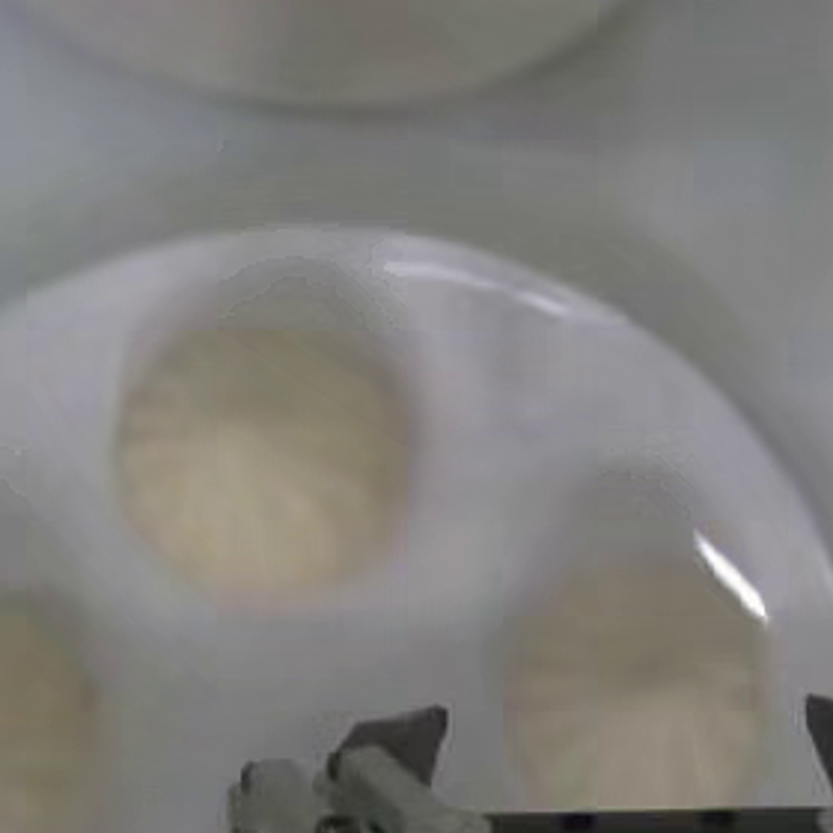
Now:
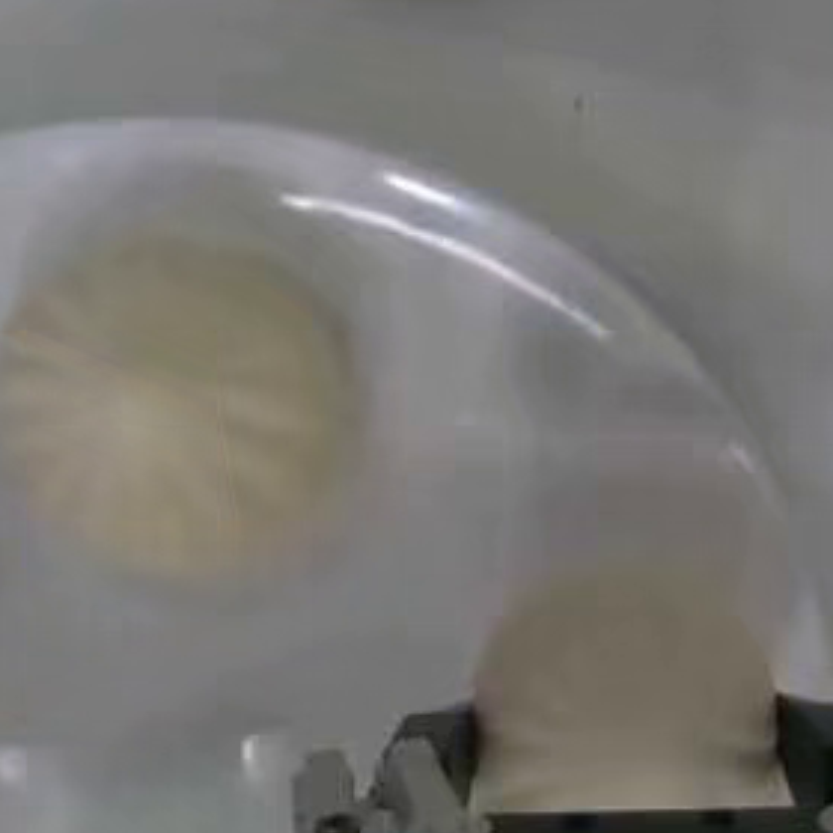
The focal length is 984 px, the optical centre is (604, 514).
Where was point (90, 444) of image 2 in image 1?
[199, 501]
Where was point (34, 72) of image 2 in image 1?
[114, 214]
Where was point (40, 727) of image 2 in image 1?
[182, 749]
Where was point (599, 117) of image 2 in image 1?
[575, 185]
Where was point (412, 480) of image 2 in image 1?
[468, 496]
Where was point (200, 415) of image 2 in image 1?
[287, 464]
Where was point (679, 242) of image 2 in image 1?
[657, 274]
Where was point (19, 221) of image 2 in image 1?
[125, 324]
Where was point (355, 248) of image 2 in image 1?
[397, 309]
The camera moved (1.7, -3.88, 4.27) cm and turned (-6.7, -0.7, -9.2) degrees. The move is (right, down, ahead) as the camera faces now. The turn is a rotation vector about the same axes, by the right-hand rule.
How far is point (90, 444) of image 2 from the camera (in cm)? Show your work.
Match in image 1: (199, 501)
Lens distortion: small
Corrected for the turn = (199, 501) rotated by (6.7, 0.7, 9.2) degrees = (225, 322)
Disparity in x = 225 - 90 = 135 px
Pixels from centre = 225 - 604 = -379 px
Depth = (focal length * move right - pixels from centre * move ahead) / disparity = (984 * 1.7 - (-379) * 4.27) / 135 = (1672.8 - (-1618.33)) / 135 = 3291.13 / 135 = 24.4 cm
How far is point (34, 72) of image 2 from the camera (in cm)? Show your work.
Match in image 1: (114, 214)
Lens distortion: too large to triangulate
Depth ~ 25.2 cm
